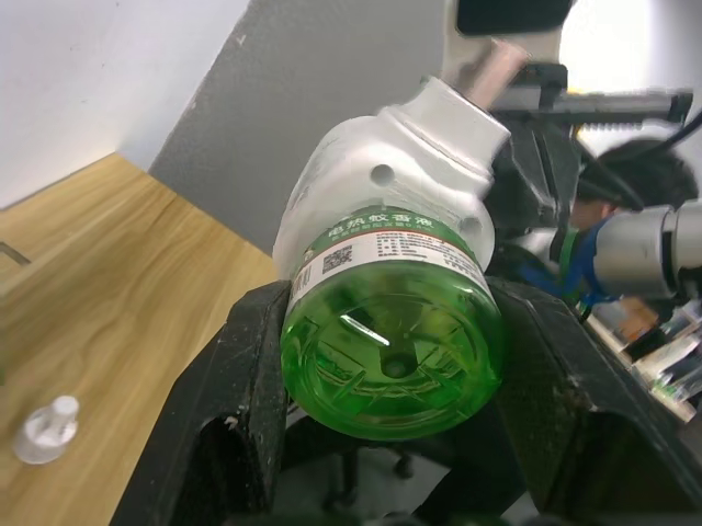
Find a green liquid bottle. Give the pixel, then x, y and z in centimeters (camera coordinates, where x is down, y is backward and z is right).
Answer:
(391, 351), at (1.7, -8.1, 0.8)

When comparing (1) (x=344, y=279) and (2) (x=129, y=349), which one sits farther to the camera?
(2) (x=129, y=349)

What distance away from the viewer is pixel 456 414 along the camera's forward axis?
8.6 cm

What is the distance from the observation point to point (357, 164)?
104mm

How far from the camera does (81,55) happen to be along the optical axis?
1.024ft

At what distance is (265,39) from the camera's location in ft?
2.069

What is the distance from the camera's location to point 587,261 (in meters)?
0.288

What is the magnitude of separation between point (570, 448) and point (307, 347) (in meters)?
0.045

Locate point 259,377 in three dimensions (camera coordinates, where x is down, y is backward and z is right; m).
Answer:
(0.018, -0.067, -0.014)

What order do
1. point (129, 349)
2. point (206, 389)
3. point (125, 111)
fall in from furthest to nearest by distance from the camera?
point (125, 111)
point (129, 349)
point (206, 389)

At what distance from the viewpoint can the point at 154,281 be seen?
0.414 m

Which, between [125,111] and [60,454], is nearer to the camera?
[60,454]

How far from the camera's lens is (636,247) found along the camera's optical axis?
10.68 inches

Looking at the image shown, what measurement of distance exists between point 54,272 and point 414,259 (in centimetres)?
36.7

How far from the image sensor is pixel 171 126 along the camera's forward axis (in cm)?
66.9

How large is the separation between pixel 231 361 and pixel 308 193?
0.053 metres

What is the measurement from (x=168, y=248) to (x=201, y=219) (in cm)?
9.2

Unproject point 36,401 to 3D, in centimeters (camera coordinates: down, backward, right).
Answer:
(8.9, -27.2, -19.7)
